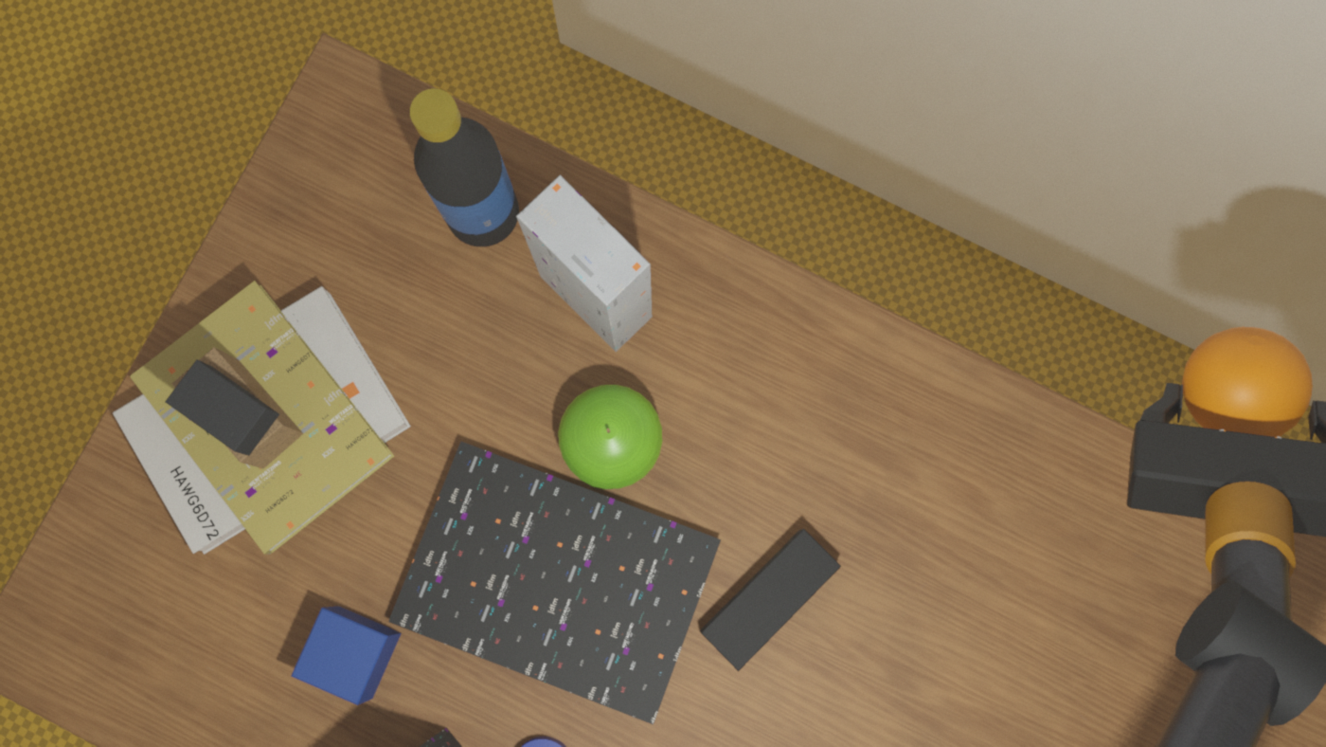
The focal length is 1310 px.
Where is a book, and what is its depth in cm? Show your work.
Location: (556, 582)
Endpoints: (424, 531), (686, 632)
Apparent span = √((686 − 424)² + (632 − 531)²) = 281 px
Physical span ≈ 21.5 cm
Distance = focal length × physical span / apparent span = 1310 × 21.5 / 281 = 100.2 cm
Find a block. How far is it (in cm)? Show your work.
Location: (770, 599)
Endpoints: (718, 651), (821, 547)
Apparent span = √((821 − 718)² + (651 − 547)²) = 146 px
Physical span ≈ 10.9 cm
Distance = focal length × physical span / apparent span = 1310 × 10.9 / 146 = 97.8 cm
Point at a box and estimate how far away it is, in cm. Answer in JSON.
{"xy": [588, 263], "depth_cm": 87.0}
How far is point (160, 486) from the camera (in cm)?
100.3
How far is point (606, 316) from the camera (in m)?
0.908
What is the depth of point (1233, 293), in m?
1.544
